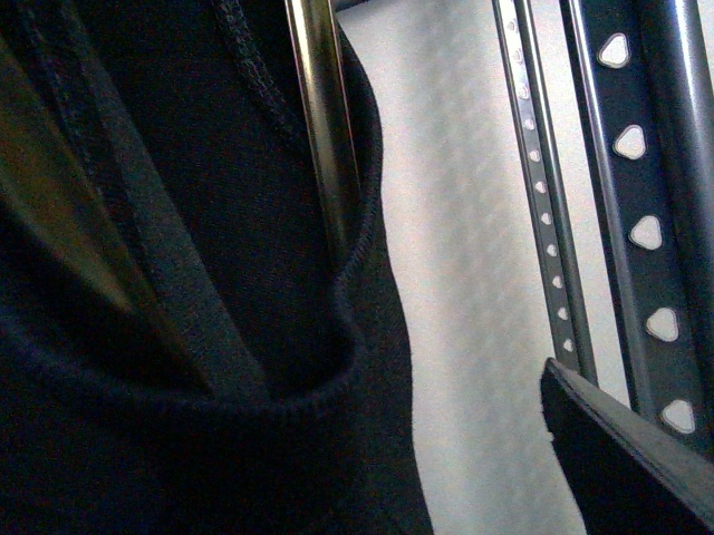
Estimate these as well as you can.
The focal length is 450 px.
The spot at (655, 366) is how far from the camera? Answer in a sentence. -> The z-distance from the camera to the spot at (655, 366) is 9.9 inches.
Report the point-to-point distance between the spot at (595, 446) and the spot at (692, 258). Answer in a sentence. -> The vector from the spot at (595, 446) to the spot at (692, 258) has a length of 8.0 inches.
Between the spot at (559, 444) and the spot at (655, 366), how far is it? Answer in a sentence. -> The straight-line distance between the spot at (655, 366) and the spot at (559, 444) is 8.0 inches.
